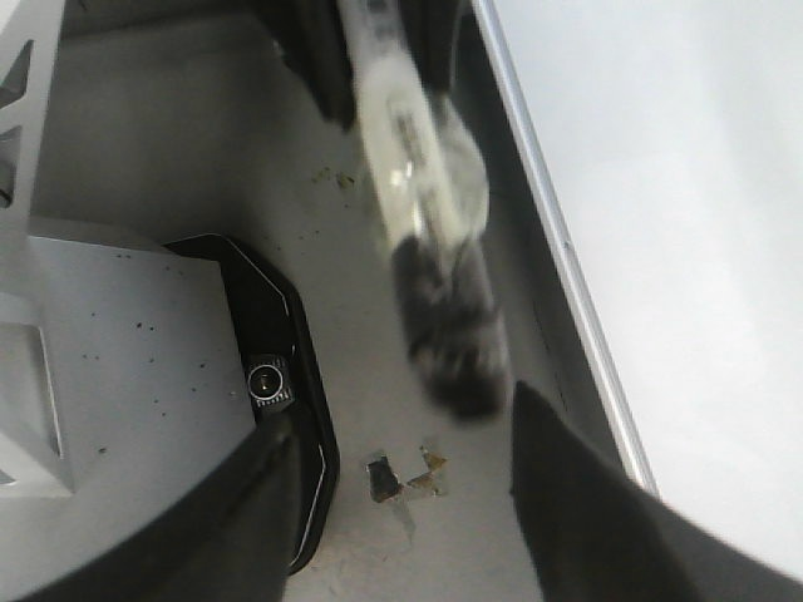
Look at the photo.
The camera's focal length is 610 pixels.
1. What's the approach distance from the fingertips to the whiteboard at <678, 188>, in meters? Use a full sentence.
The approach depth from the fingertips to the whiteboard at <678, 188> is about 0.236m.
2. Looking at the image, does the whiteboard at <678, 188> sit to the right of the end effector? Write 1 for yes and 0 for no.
1
